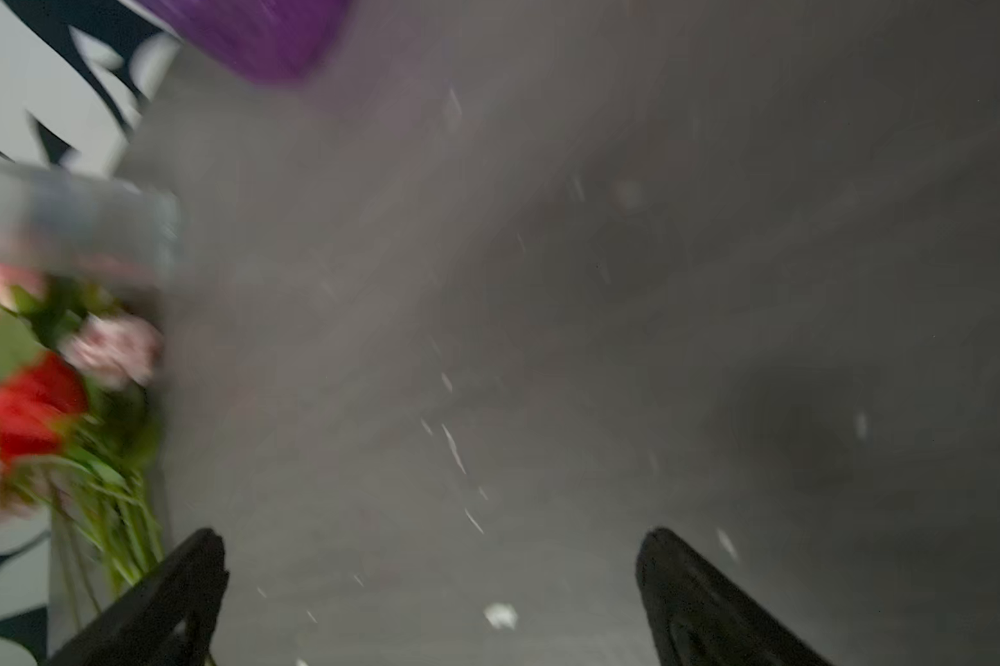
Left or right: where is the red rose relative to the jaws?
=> Left
